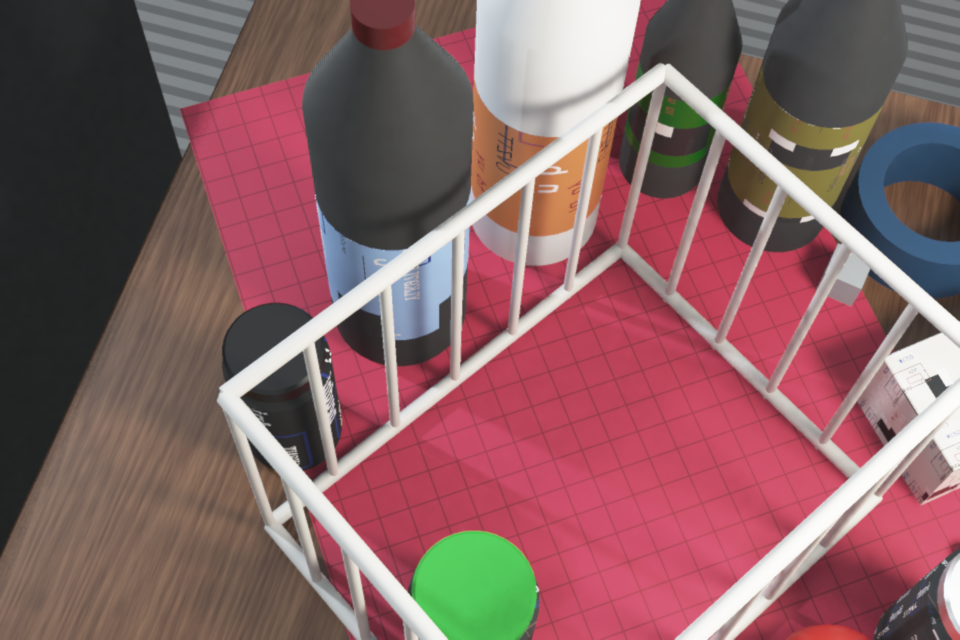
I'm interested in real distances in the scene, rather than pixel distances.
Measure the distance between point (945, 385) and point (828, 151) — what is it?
15.7 centimetres

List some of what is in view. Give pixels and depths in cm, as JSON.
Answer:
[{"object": "jar", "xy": [477, 588], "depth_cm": 72.6}]

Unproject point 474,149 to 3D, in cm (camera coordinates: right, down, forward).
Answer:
(-0.3, -10.6, 86.5)

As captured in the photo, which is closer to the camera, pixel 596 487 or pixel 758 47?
pixel 596 487

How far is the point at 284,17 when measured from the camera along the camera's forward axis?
102.2 cm

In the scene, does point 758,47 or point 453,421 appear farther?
point 758,47

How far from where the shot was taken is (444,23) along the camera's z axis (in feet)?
3.358

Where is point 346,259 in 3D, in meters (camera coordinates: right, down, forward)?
(-0.076, -0.034, 0.787)

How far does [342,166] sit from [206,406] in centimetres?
25.4

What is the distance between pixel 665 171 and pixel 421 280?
0.219 metres

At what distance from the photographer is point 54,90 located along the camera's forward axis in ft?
3.601

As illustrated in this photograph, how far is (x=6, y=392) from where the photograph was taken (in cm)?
116.1

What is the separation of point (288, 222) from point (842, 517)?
0.411 metres

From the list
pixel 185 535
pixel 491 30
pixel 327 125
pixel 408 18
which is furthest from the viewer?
pixel 185 535

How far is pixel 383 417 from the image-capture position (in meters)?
0.883

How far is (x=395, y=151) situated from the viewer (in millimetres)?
683

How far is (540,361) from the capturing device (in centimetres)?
90.4

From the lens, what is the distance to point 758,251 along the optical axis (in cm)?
79.0
